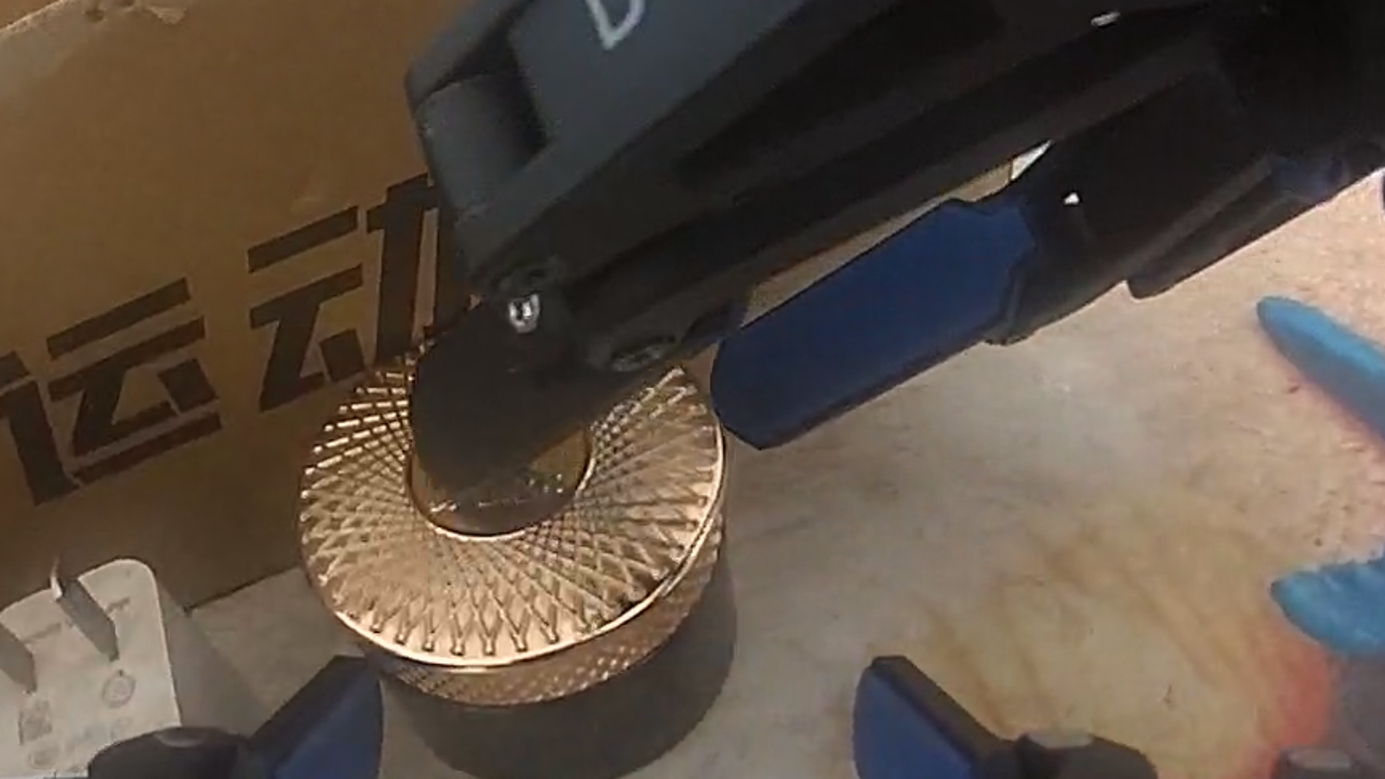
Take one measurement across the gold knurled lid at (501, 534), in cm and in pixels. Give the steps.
True span ≈ 5.4 cm
Opposite edges: (300, 527), (718, 542)
Apparent span = √((718 - 300)² + (542 - 527)²) = 418 px
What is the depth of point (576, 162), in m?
0.079
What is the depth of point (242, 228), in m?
0.148
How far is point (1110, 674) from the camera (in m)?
0.168
